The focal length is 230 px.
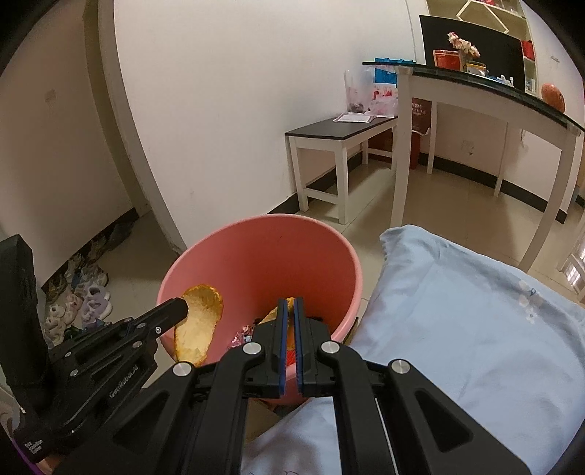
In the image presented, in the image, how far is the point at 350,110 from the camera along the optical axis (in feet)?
4.31

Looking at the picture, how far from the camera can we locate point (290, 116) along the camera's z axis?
0.96 meters

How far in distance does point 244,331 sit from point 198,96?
0.74 meters

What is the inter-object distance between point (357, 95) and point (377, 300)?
1567 millimetres

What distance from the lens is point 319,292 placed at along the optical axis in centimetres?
29.3

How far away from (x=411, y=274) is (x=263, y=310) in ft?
0.82

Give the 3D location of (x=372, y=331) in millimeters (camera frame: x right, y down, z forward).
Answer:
(74, 76, 187)

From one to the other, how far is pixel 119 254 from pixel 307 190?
131.2 centimetres

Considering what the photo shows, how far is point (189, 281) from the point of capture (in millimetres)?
267

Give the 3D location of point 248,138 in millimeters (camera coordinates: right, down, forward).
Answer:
(-174, -453, 837)

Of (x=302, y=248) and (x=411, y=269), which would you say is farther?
(x=302, y=248)

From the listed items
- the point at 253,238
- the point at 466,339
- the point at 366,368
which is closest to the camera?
the point at 366,368

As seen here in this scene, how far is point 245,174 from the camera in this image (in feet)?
2.95

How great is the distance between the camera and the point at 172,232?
2.689 ft

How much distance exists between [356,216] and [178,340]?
1126 mm

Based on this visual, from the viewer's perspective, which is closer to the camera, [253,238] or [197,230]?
[253,238]

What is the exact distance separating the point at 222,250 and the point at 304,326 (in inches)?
9.16

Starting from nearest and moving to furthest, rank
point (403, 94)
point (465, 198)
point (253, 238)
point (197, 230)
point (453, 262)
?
point (453, 262), point (253, 238), point (403, 94), point (197, 230), point (465, 198)

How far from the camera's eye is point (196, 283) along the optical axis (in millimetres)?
276

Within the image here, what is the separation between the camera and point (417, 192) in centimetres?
126.9

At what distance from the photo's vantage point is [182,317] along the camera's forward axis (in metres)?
0.16

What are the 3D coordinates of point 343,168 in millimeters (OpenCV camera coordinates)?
(225, -345, 912)

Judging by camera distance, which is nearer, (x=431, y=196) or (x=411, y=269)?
(x=411, y=269)
